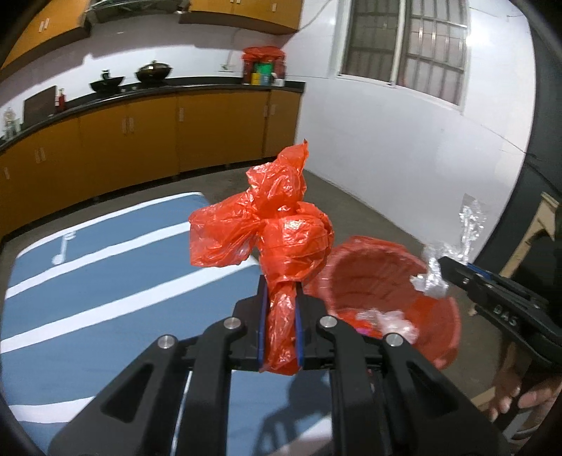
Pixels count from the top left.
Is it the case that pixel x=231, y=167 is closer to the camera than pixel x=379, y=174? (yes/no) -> No.
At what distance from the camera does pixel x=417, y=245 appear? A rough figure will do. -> About 129 centimetres.
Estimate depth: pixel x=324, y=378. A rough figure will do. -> About 20 centimetres.
